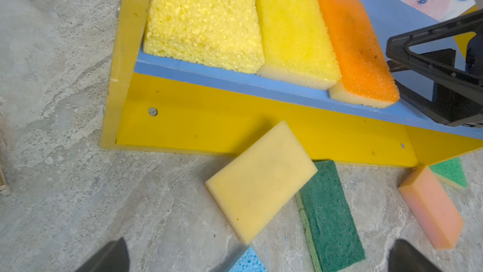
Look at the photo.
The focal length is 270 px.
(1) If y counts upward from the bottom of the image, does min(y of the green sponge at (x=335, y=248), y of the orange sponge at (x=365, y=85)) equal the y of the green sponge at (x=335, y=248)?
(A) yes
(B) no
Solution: (A)
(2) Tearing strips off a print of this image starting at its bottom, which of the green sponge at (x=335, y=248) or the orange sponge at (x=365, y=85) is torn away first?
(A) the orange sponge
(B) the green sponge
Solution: (B)
